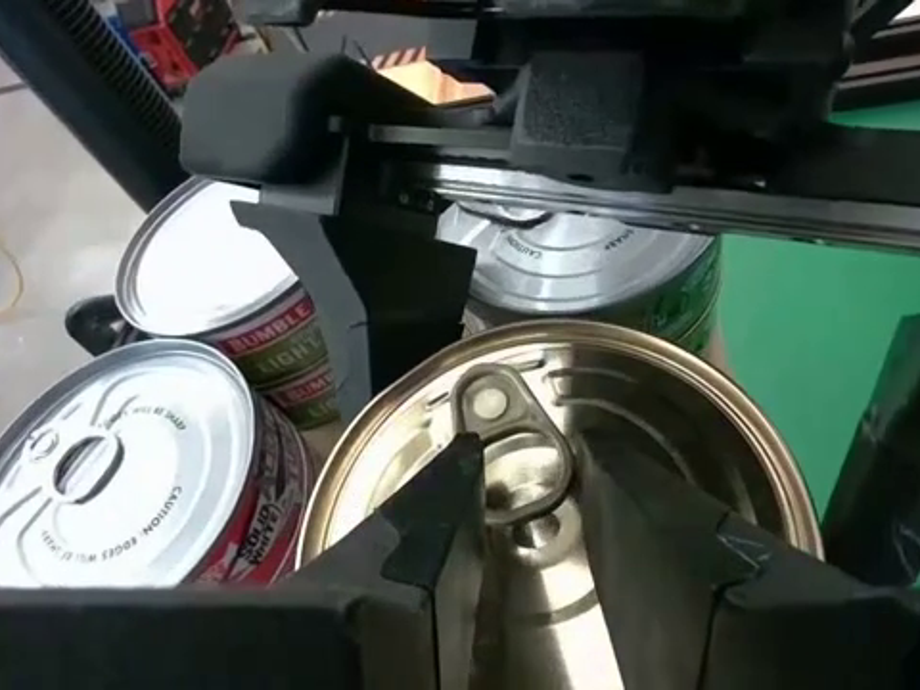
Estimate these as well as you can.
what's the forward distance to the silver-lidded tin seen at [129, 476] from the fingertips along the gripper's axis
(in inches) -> The silver-lidded tin seen at [129, 476] lies ahead of the gripper tips, along the gripper axis, by 1.0in.
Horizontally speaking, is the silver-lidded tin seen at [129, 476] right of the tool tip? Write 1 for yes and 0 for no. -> 0
